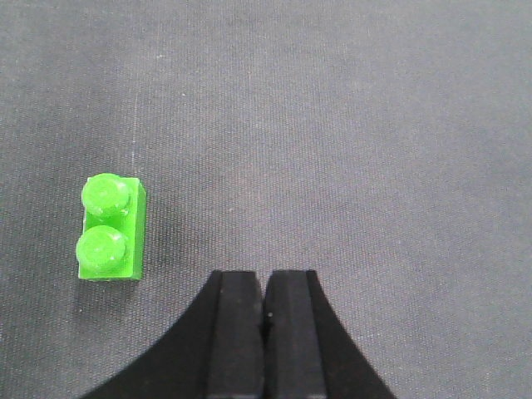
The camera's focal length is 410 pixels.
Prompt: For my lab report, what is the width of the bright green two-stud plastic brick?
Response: Approximately 0.040 metres.

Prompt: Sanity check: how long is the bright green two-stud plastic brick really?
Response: 0.063 metres.

